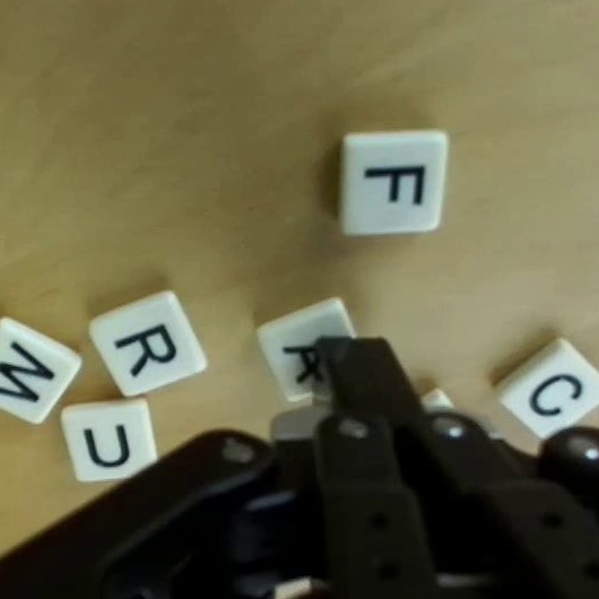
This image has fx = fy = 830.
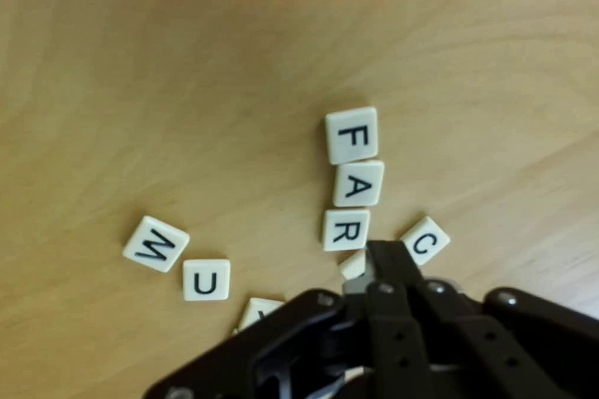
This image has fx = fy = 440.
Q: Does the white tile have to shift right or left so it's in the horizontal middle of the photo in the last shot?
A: right
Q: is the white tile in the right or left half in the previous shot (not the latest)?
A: left
